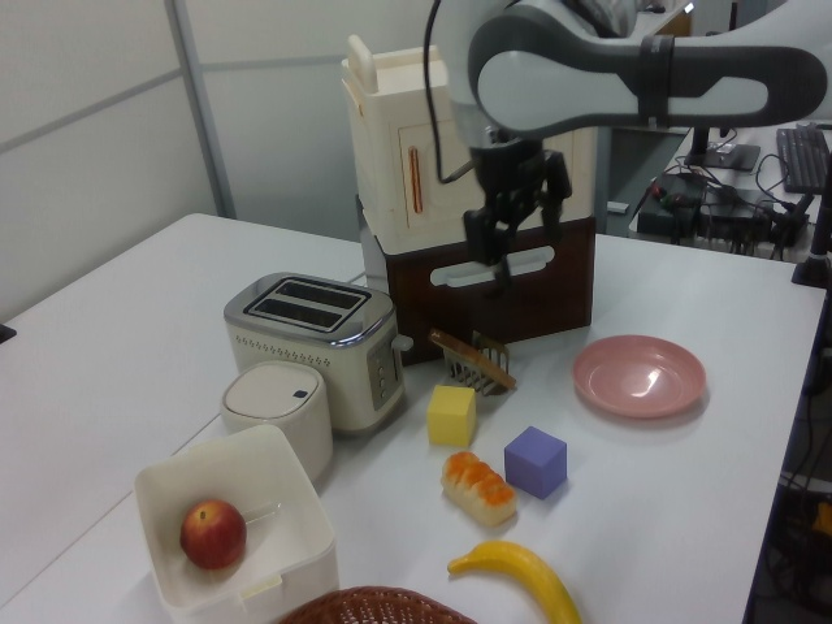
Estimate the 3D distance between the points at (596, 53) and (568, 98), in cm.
3.7
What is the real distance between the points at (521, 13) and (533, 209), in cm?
28.1
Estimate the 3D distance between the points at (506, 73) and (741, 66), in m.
0.167
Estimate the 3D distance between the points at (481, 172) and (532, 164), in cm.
5.2
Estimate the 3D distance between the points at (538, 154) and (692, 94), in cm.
23.9
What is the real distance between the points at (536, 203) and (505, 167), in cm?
8.9
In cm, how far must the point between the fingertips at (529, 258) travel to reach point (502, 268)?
5.6
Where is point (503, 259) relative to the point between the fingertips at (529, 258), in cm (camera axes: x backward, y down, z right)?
5.4, 0.5, -3.6
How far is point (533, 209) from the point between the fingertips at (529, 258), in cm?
6.5
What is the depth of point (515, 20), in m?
0.608
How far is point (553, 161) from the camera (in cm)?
86.4
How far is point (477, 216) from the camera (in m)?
0.811
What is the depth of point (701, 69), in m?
0.559
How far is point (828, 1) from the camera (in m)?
0.546
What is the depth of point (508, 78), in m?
0.606
